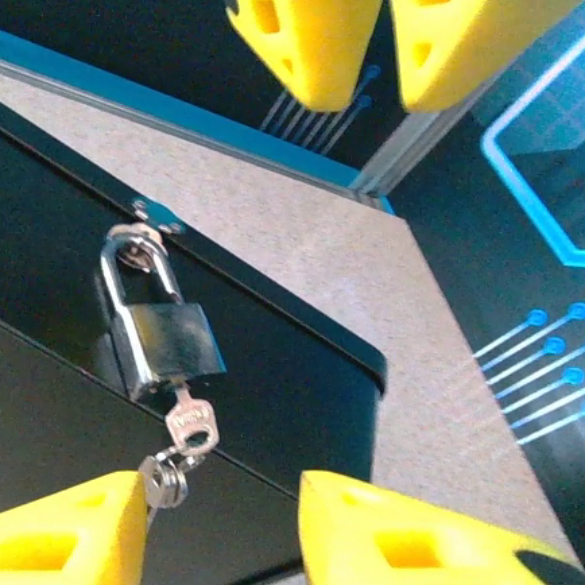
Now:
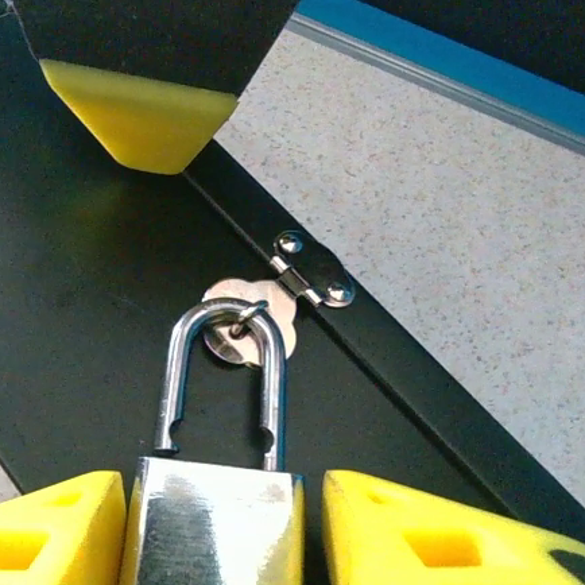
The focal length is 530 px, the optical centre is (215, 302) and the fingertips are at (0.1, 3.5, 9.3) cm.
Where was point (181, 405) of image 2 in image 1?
[123, 288]
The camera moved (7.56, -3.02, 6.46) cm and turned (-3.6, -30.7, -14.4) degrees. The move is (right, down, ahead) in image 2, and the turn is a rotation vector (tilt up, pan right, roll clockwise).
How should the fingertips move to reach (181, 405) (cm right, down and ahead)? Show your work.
In image 1: (123, 288)
Lens distortion: small
With the camera's turn undone = (123, 288) rotated by (3.6, 30.7, 14.4) degrees = (426, 266)
Parallax in x = 426 - 181 = 245 px
Pixels from centre = 426 - 215 = 211 px
Depth = (focal length · move right - pixels from centre · move ahead) / parallax = (530 · 7.56 - 211 · 6.46) / 245 = (4006.8 - 1363.06) / 245 = 2643.74 / 245 = 10.8 cm
Right of the camera = (x - centre x) · depth / focal length = (181 - 215) · 10.8 / 530 = -0.7 cm
Down from the camera = (y - centre y) · depth / focal length = (405 - 302) · 10.8 / 530 = 2.1 cm
From the fingertips = (right, down, depth) - fingertips = (-0.7, 2.1, 10.8) - (0.1, 3.5, 9.3) = (-0.8, -1.4, 1.5) cm
Would closing now pinch that exact spot? no
